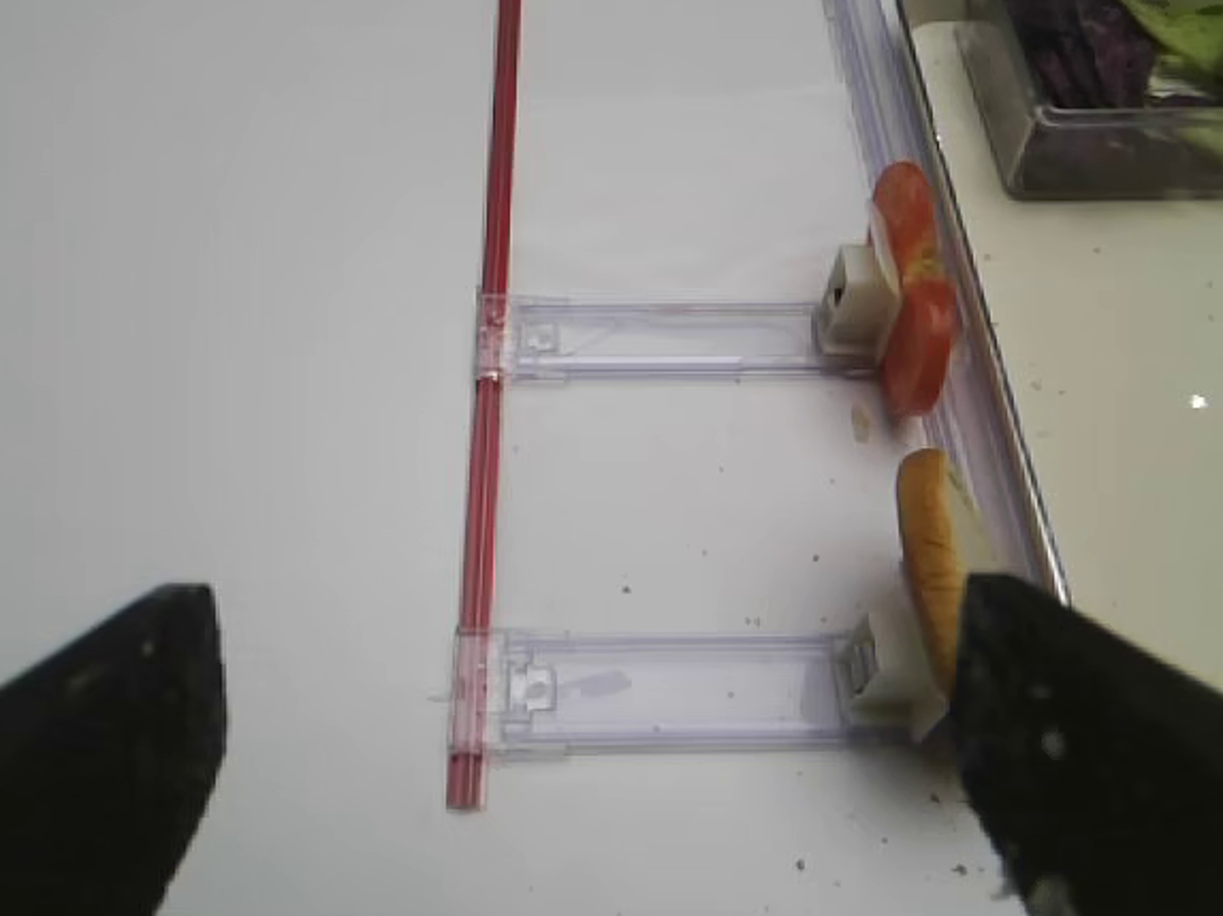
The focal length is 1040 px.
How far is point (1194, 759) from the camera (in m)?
0.078
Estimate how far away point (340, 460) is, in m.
0.380
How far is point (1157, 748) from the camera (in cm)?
8.2
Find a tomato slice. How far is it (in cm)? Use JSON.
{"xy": [925, 332], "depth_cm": 34.3}
